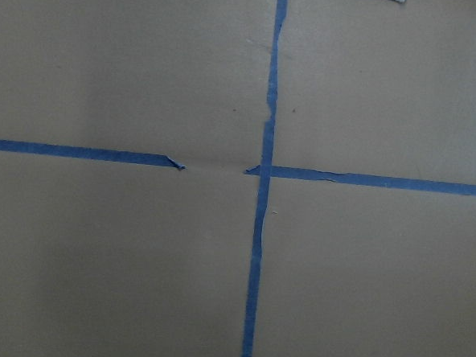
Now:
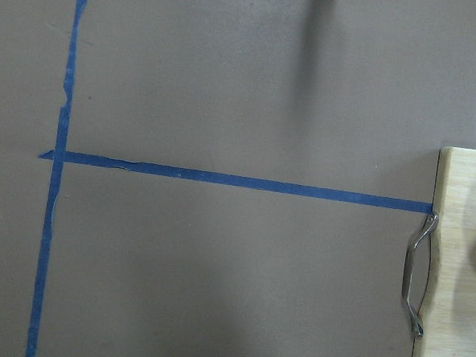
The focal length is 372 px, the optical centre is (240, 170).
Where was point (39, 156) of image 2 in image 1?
[247, 172]
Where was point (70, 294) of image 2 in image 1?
[284, 316]
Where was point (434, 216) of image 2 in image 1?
out of view
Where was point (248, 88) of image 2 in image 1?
[446, 95]
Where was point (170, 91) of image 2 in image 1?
[372, 101]
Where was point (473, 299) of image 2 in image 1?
out of view
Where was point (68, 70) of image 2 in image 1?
[271, 84]
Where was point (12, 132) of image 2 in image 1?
[216, 148]
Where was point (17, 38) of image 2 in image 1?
[217, 54]
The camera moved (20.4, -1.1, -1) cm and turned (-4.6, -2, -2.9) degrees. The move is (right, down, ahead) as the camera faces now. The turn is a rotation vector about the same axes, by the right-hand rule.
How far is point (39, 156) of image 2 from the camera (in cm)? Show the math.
In image 1: (247, 172)
Lens distortion: small
With the camera's turn undone = (247, 172) rotated by (4.6, 2, 2.9) degrees = (261, 143)
Parallax in x = 261 − 39 = 222 px
Pixels from centre = 261 − 240 = 21 px
Depth = (focal length × move right − pixels from centre × move ahead) ÷ parallax = (372 × 20.4 − 21 × (-1)) ÷ 222 = (7588.8 − (-21)) ÷ 222 = 7609.8 ÷ 222 = 34.3 cm
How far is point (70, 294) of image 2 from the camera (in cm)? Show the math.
In image 1: (284, 316)
Lens distortion: small
With the camera's turn undone = (284, 316) rotated by (4.6, 2, 2.9) degrees = (289, 285)
Parallax in x = 289 − 70 = 219 px
Pixels from centre = 289 − 240 = 49 px
Depth = (focal length × move right − pixels from centre × move ahead) ÷ parallax = (372 × 20.4 − 49 × (-1)) ÷ 219 = (7588.8 − (-49)) ÷ 219 = 7637.8 ÷ 219 = 34.9 cm
